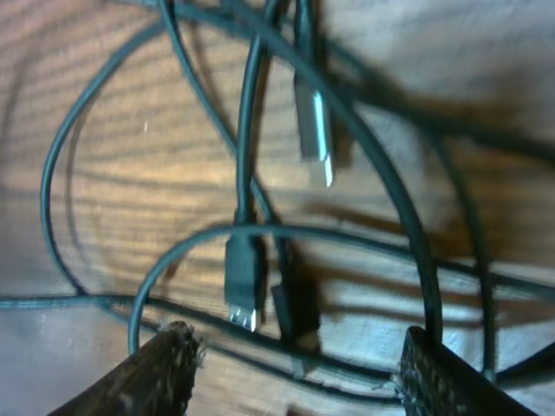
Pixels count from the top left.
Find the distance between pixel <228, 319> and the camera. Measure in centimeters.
About 15 cm.
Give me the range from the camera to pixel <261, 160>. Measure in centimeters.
About 13 cm.
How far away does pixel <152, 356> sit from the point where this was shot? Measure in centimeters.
About 8 cm.
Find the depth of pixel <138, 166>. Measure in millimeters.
About 150 mm.
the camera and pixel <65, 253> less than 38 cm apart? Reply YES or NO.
YES.
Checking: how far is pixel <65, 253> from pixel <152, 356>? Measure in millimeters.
About 135 mm.
